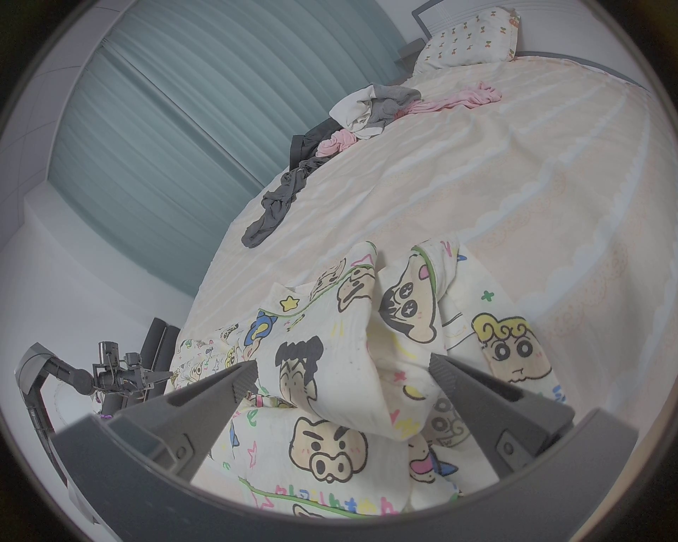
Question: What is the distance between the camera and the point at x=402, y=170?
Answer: Close to 224 millimeters.

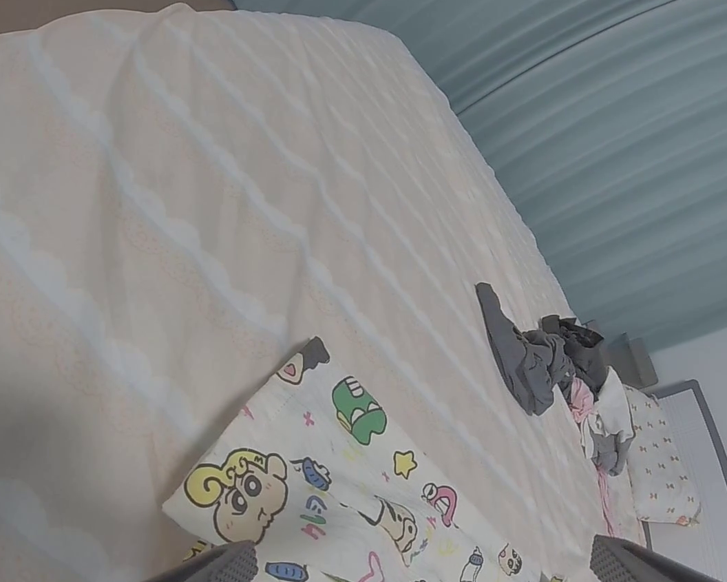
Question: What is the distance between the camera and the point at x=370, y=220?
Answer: Close to 377 millimeters.

